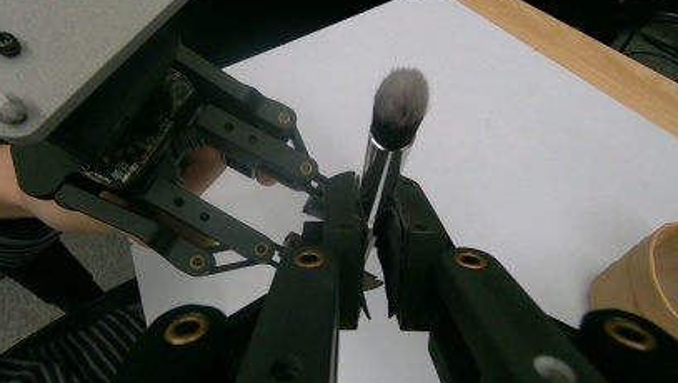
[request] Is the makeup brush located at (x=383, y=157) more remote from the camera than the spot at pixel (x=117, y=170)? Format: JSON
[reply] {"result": false}
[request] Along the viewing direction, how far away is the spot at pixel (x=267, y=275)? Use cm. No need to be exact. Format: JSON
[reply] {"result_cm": 30}
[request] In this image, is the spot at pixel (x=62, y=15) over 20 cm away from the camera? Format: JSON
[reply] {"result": false}
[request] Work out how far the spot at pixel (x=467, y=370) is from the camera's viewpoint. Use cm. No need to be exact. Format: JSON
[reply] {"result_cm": 6}
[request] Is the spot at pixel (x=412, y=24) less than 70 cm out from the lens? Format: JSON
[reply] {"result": true}
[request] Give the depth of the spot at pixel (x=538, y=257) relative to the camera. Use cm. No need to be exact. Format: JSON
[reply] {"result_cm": 29}
